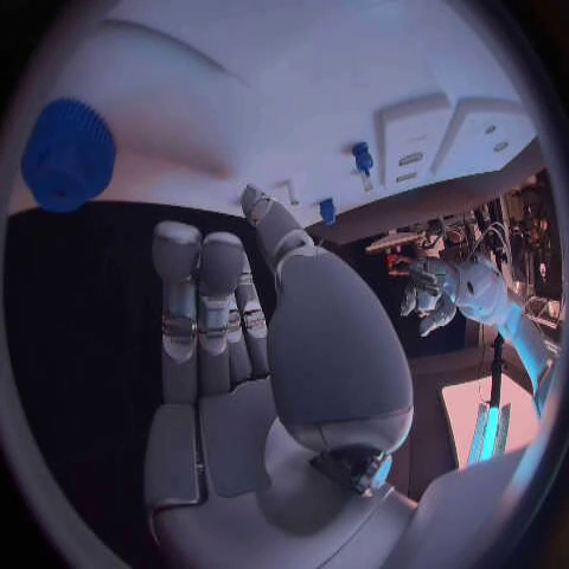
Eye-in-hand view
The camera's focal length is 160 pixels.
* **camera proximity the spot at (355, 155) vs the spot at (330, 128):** spot at (330, 128)
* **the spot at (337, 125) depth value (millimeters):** 78
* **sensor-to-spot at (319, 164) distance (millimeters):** 119
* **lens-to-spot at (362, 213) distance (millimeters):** 272
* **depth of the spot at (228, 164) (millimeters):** 97
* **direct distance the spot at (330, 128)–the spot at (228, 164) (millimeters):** 71
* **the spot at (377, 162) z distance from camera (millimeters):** 118
